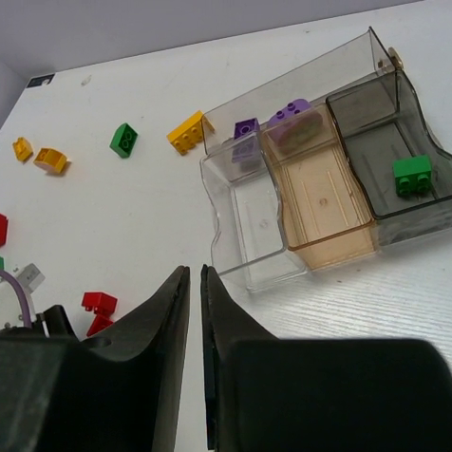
the green lego located at column 411, row 171 offset from the jaw tips along pointing direction: 7.4 inches
the green lego located at column 411, row 171 lateral side vs the fingertips: Right
